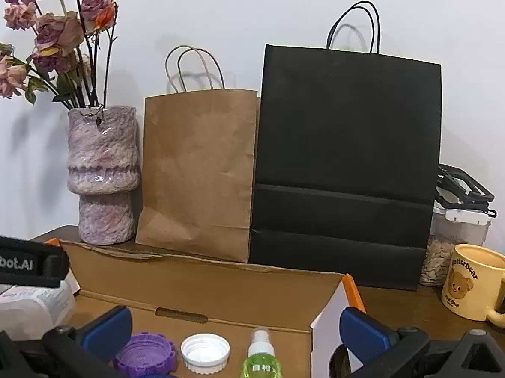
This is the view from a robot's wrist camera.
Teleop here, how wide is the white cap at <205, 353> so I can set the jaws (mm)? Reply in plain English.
Edge to edge, the white cap at <205, 353> spans 41 millimeters.
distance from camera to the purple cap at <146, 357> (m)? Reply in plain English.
The depth of the purple cap at <146, 357> is 0.236 meters.
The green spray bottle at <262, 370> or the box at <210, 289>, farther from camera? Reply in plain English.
Of the two, the green spray bottle at <262, 370> and the box at <210, 289>, the farther is the box.
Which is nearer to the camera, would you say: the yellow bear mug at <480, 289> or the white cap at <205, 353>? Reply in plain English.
Between the yellow bear mug at <480, 289> and the white cap at <205, 353>, the one more in the foreground is the white cap.
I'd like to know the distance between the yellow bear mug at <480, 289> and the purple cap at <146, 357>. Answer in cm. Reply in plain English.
distance from the yellow bear mug at <480, 289> to the purple cap at <146, 357> is roughly 39.1 centimeters
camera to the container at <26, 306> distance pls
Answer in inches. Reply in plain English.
From the viewpoint of this photo, the container at <26, 306> is 7.6 inches away.
